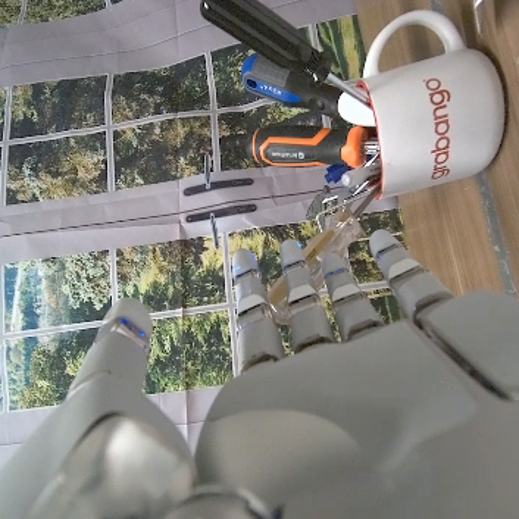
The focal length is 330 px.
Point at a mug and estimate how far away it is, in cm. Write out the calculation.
Pixel: (438, 99)
Edge pixels: (373, 109), (500, 84)
Span in pixels = √((500 - 373)² + (109 - 84)²) = 129 px
Real span ≈ 8.8 cm
Distance from the camera = focal length · real span / span in pixels = 330 · 8.8 / 129 = 22.5 cm
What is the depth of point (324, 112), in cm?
30.5
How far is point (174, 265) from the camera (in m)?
0.56
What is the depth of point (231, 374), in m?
0.53
